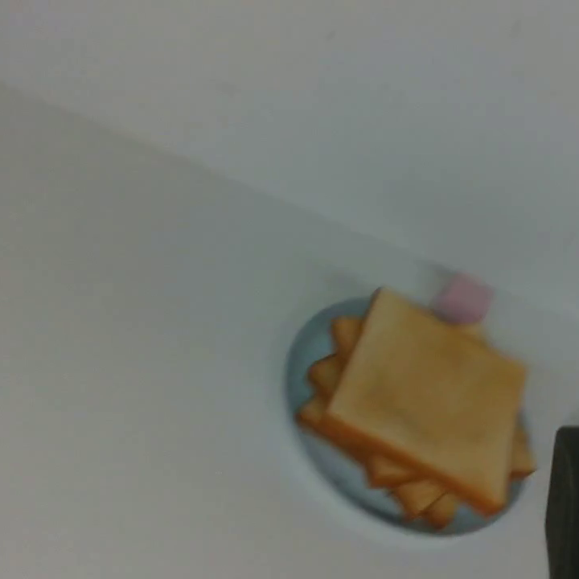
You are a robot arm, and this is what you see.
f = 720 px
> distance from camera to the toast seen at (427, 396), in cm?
51.4cm
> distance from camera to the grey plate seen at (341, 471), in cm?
48.6cm
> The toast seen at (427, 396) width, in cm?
13.2cm
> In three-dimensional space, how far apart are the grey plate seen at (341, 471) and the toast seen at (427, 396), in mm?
80mm
